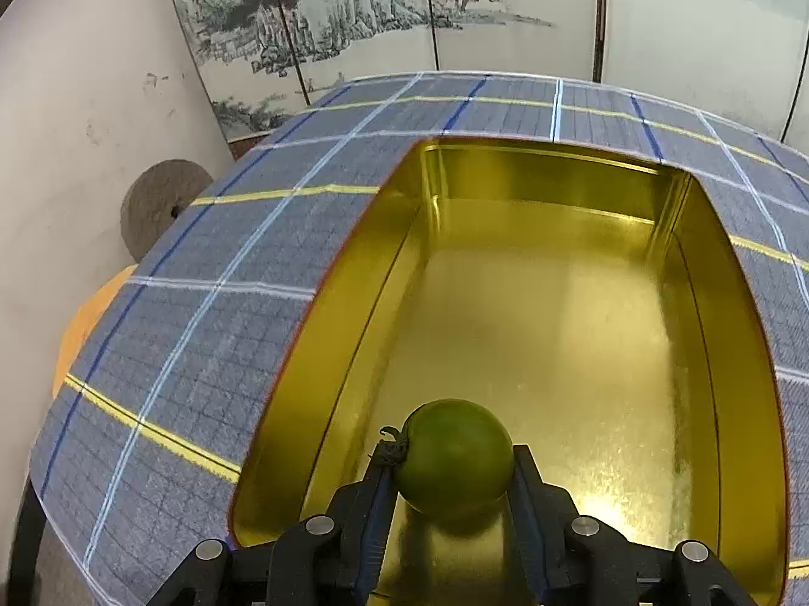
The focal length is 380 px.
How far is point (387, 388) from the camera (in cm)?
16.7
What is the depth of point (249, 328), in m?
0.20
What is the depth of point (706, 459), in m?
0.13
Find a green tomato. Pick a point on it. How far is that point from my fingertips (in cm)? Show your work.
Where the fingertips would meet: pixel (448, 453), depth ≈ 13.1 cm
Green tomato: pixel (457, 470), depth ≈ 9.9 cm
Ahead = object depth - fingertip depth = 9.9 - 13.1 = -3.2 cm
Right of the fingertips ≈ 0.2 cm
Down from the fingertips ≈ -0.3 cm
Distance = √(ahead² + right² + down²) = √((-3.2)² + 0.2² + (-0.3)²) = 3.2 cm
